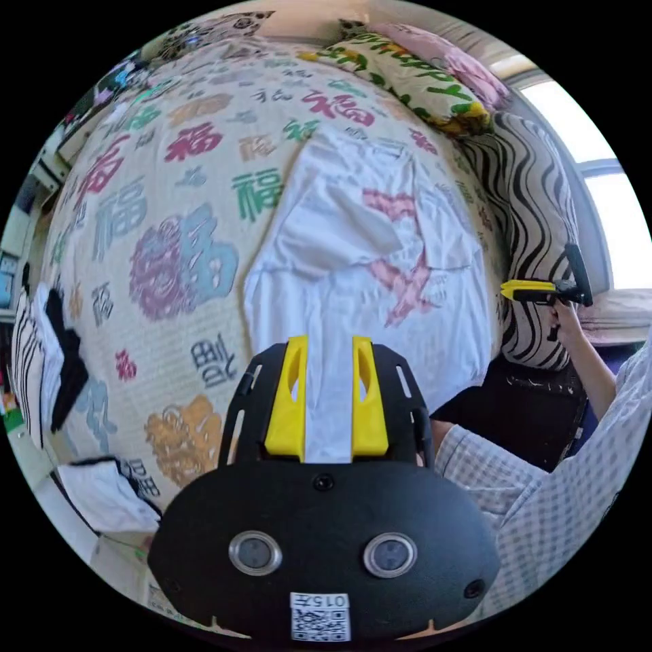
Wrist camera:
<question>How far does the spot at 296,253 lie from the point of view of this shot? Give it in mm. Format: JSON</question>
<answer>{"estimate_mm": 252}</answer>
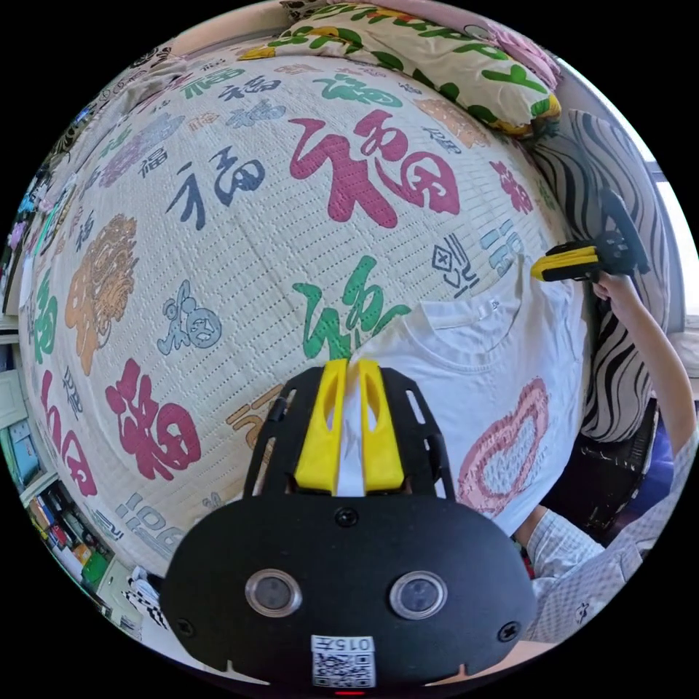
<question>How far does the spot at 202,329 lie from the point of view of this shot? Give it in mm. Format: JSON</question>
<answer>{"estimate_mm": 137}</answer>
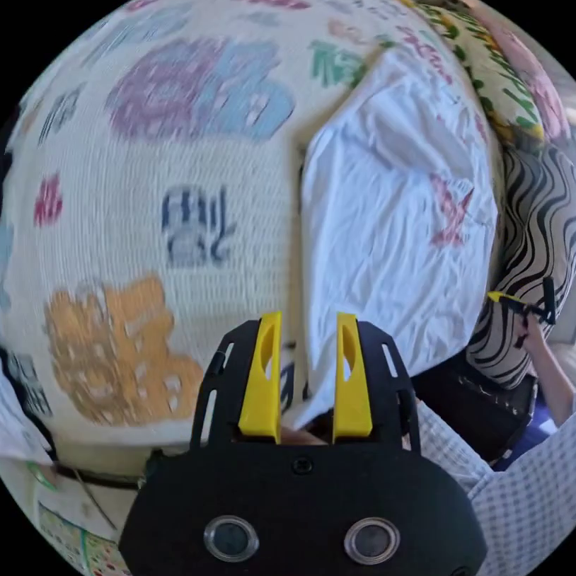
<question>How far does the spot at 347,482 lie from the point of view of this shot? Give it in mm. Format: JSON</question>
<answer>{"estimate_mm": 35}</answer>
